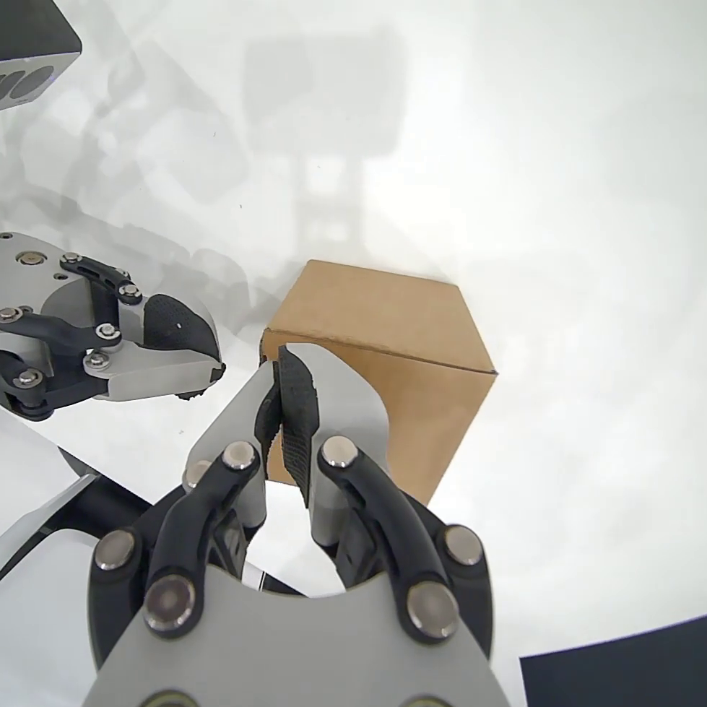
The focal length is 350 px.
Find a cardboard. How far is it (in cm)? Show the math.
Location: (411, 334)
Opposite edges: (286, 296), (473, 416)
Size in the image = sqrt((473 - 286)^2 + (416 - 296)^2) = 222 px
True size: about 8.6 cm
Distance from the camera = focal length * true size / size in the image = 350 * 8.6 / 222 = 13.6 cm
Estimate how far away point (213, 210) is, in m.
0.185
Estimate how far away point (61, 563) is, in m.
0.370
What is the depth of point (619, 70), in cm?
12.2
